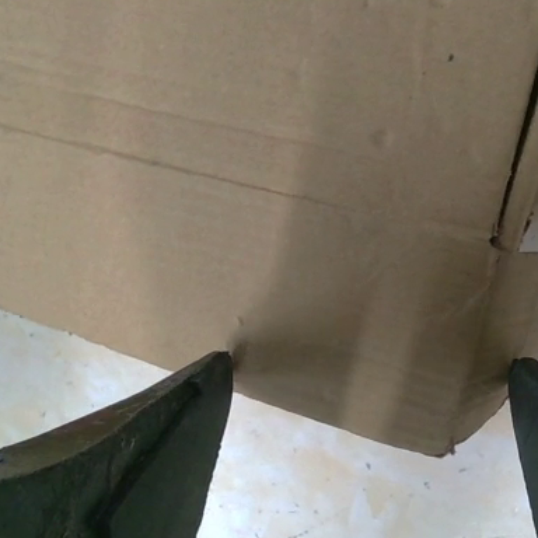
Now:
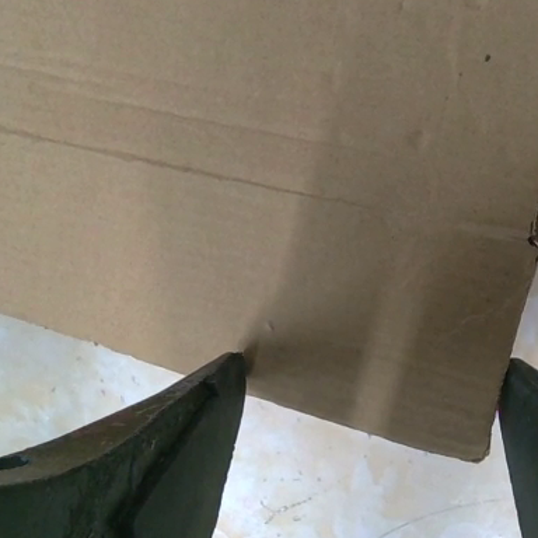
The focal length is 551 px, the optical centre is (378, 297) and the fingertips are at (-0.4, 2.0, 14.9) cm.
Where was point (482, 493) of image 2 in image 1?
[486, 530]
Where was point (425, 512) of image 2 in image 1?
out of view
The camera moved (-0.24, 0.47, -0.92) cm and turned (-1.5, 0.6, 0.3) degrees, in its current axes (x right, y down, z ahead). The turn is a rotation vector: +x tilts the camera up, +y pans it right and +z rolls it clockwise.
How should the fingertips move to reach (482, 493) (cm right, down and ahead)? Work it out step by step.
Same point in image 1: (486, 530)
Lens distortion: small
Without the rotation = (486, 530) rotated by (1.5, -0.6, -0.3) degrees = (480, 512)
Parallax in y = 512 − 493 = 19 px
Pixels from centre = 512 − 297 = 215 px
Depth = (focal length × move down − pixels from centre × move ahead) ÷ parallax = (551 × 0.47 − 215 × (-0.92)) ÷ 19 = (258.97 − (-197.8)) ÷ 19 = 456.77 ÷ 19 = 24.0 cm
Right of the camera = (x − centre x) × depth ÷ focal length = (482 − 378) × 24.0 ÷ 551 = 4.5 cm
Down from the camera = (y − centre y) × depth ÷ focal length = (493 − 297) × 24.0 ÷ 551 = 8.5 cm
Offset = (right, down, depth) − fingertips = (4.5, 8.5, 24.0) − (-0.4, 2.0, 14.9) = (4.9, 6.5, 9.1) cm
Would closing now pinch that exact spot? no
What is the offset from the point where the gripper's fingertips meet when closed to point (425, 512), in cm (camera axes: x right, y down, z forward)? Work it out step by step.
Same point in image 1: out of view, so can't triangulate
Depth ≈ 24.3 cm
Right of the camera = (x − centre x) × depth ÷ focal length = (425 − 378) × 24.3 ÷ 551 = 2.1 cm
Down from the camera = (y − centre y) × depth ÷ focal length = (512 − 297) × 24.3 ÷ 551 = 9.5 cm
Offset = (right, down, depth) − fingertips = (2.1, 9.5, 24.3) − (-0.4, 2.0, 14.9) = (2.5, 7.5, 9.4) cm
Would closing now pinch that exact spot? no
